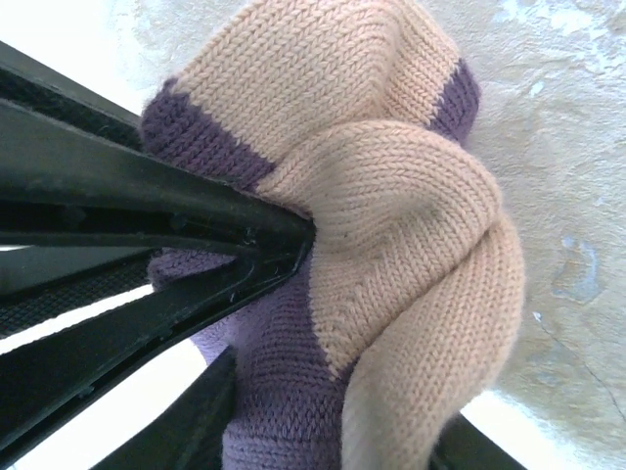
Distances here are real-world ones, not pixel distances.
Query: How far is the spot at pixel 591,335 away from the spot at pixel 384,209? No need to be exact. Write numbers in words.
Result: Six centimetres
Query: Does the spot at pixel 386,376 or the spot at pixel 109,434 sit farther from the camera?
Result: The spot at pixel 109,434
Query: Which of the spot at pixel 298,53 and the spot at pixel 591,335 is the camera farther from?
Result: The spot at pixel 591,335
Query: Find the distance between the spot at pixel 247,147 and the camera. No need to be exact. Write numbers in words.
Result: Six centimetres
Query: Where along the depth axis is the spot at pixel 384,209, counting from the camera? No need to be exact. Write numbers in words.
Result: Six centimetres
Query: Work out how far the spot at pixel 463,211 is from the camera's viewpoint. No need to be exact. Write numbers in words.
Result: Six centimetres
